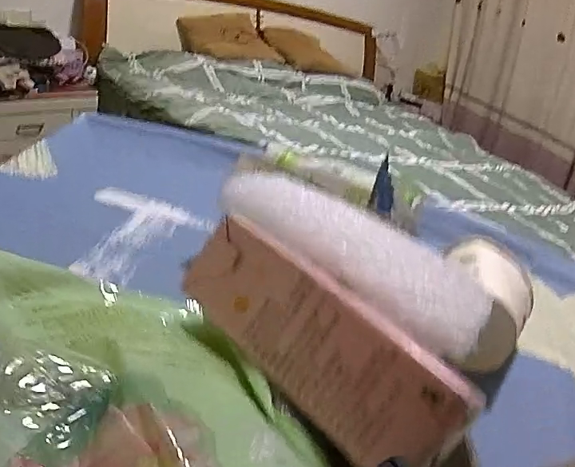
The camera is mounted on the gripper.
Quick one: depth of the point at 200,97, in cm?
172
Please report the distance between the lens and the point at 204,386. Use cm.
14
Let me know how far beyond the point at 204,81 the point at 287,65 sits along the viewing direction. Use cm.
48
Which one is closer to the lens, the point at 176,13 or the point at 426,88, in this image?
point at 176,13
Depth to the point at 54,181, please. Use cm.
40
